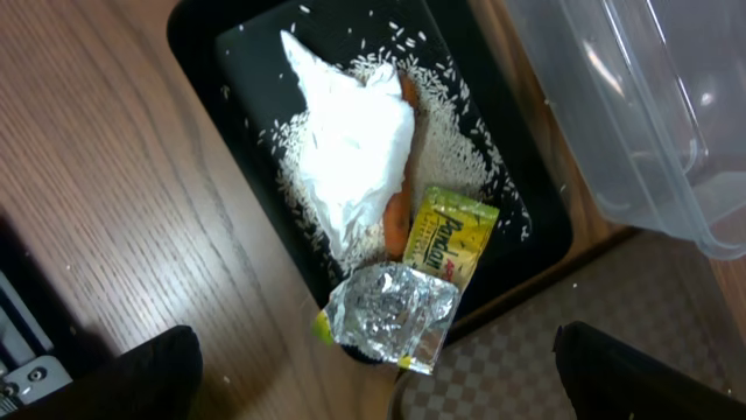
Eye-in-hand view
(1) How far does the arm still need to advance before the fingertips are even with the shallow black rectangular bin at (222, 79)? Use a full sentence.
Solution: Moving straight along its axis, the tool tip reaches the level of the shallow black rectangular bin at (222, 79) after 21.4 cm.
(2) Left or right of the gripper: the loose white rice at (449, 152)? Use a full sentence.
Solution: The lateral correction needed for the loose white rice at (449, 152) is to the right.
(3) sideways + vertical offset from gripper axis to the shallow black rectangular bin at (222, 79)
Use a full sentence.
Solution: The sideways and vertical offset from the gripper's axis to the shallow black rectangular bin at (222, 79) is 11.0 cm to the left and 3.7 cm up.
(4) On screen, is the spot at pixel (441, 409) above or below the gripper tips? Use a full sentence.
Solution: The spot at pixel (441, 409) appears below the gripper tips in the image.
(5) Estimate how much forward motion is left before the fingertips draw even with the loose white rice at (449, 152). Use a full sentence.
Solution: The remaining forward travel before the fingers are even with the loose white rice at (449, 152) is 21.3 cm.
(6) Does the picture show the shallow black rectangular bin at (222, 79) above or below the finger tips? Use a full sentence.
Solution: In the picture, the shallow black rectangular bin at (222, 79) is above the finger tips.
